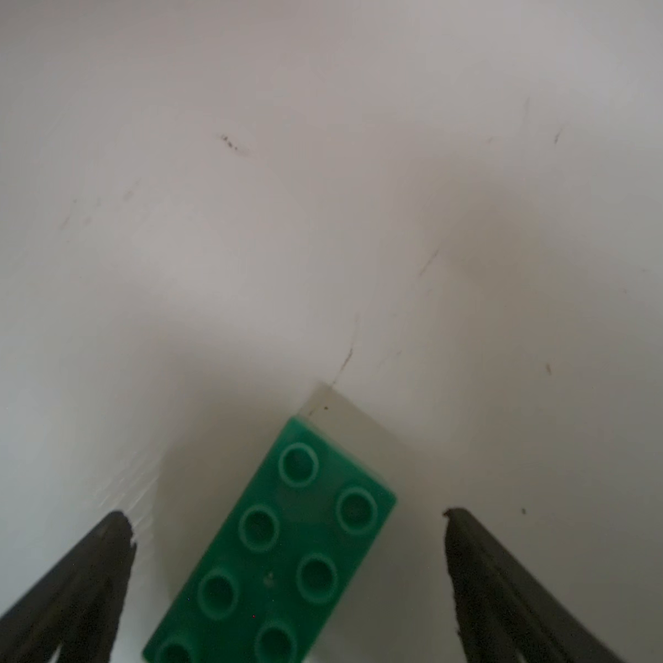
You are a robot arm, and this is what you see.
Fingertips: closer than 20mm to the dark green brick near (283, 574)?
yes
